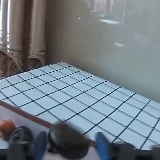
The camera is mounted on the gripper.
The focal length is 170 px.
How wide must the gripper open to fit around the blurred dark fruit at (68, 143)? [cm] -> ~2.4 centimeters
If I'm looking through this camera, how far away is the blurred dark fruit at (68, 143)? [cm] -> ~12.4 centimeters
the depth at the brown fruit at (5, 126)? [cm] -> ~25.0 centimeters
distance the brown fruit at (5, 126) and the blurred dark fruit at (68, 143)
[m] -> ~0.163 meters
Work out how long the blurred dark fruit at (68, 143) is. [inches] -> ~1.4 inches
